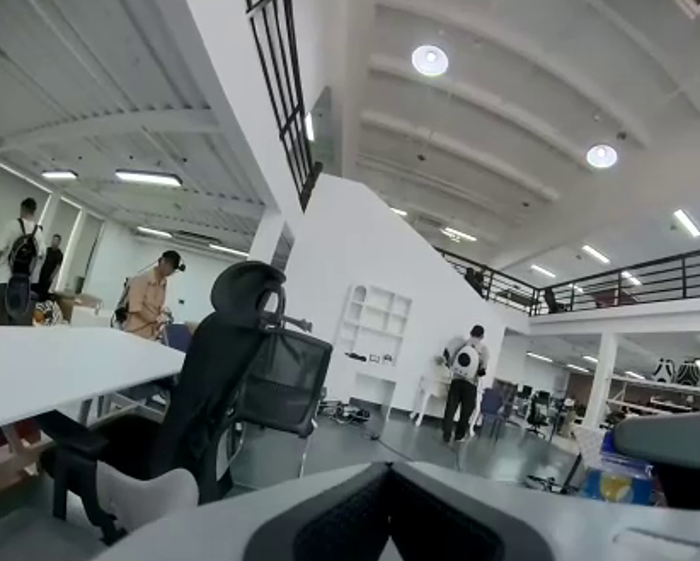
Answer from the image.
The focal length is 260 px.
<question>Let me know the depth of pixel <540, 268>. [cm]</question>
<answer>745.7</answer>
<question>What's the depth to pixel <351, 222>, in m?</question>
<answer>4.389</answer>
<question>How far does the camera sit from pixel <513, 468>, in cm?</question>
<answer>210.7</answer>
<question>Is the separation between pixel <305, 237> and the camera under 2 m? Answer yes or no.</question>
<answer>no</answer>
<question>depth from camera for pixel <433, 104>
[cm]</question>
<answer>504.1</answer>
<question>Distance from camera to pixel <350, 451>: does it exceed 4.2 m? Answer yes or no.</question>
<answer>no</answer>
